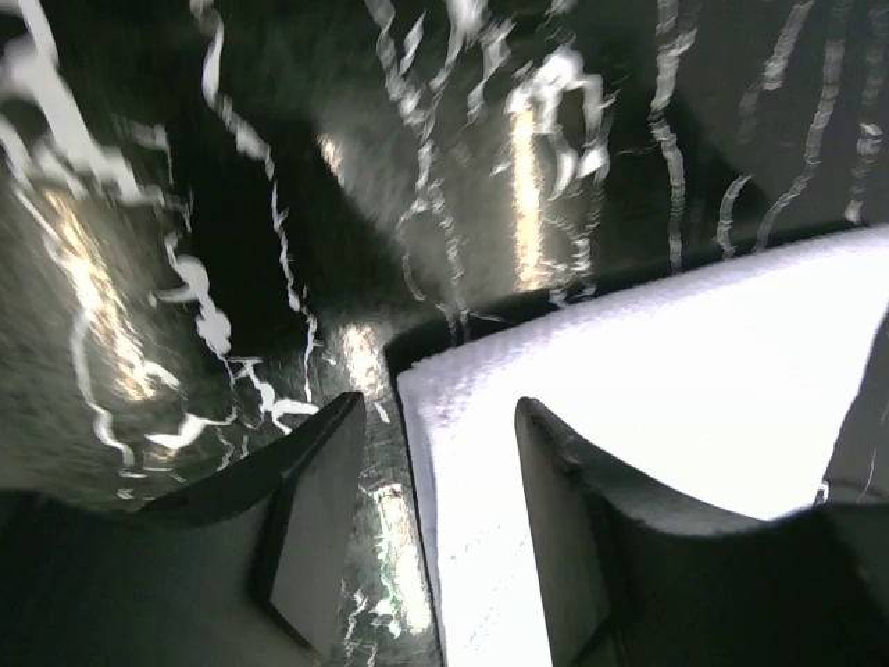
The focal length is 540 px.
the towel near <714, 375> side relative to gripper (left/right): Right.
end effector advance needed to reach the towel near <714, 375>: 0.060 m.
